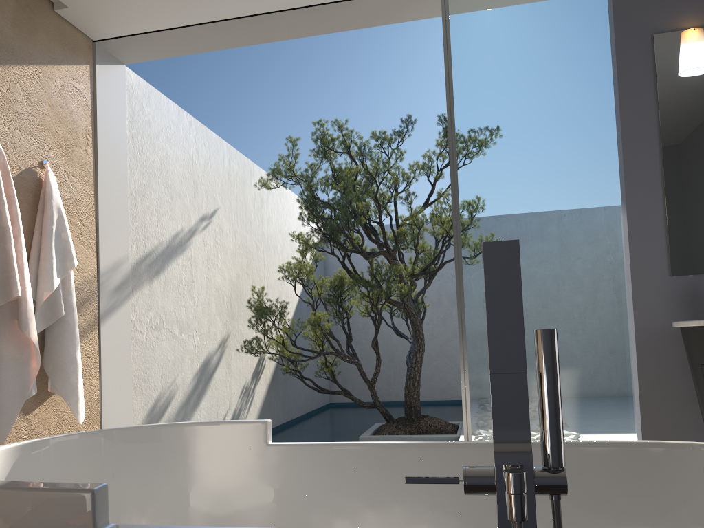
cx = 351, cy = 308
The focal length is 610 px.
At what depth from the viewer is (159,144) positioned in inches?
188

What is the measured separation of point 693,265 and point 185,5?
3202mm

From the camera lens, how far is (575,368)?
130 inches

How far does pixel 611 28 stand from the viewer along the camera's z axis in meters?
3.28

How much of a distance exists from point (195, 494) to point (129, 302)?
266 centimetres

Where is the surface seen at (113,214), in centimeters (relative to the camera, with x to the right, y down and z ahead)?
(-162, -64, 412)

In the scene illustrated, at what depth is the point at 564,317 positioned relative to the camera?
10.9 feet

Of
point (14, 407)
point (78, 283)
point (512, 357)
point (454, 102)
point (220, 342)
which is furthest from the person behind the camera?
point (220, 342)

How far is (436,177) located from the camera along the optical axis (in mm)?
5797

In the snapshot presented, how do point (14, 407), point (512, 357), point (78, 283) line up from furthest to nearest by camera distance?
point (78, 283), point (14, 407), point (512, 357)

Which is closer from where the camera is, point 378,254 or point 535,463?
point 535,463

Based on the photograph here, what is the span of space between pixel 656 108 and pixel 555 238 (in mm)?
824

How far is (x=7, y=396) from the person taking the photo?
3.03 meters

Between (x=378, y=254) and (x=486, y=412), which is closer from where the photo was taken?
(x=486, y=412)

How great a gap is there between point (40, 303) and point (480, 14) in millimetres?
2932

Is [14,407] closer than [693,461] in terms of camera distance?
No

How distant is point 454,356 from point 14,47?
7.14m

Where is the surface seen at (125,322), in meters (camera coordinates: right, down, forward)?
(-1.56, 0.10, 4.19)

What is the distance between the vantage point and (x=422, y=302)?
6685 mm

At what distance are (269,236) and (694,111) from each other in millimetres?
4931

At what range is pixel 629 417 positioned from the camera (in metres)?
3.23

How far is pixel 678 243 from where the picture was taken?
3104mm

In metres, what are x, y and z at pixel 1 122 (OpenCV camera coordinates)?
(-1.84, -0.98, 3.19)
